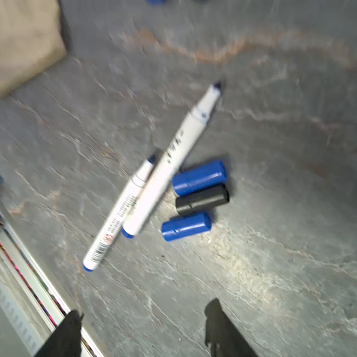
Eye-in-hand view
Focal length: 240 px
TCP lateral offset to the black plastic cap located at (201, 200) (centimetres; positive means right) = 4
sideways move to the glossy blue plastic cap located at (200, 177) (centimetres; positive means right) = 4
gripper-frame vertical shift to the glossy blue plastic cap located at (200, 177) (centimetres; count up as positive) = 2
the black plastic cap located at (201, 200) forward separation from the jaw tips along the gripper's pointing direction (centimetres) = 8
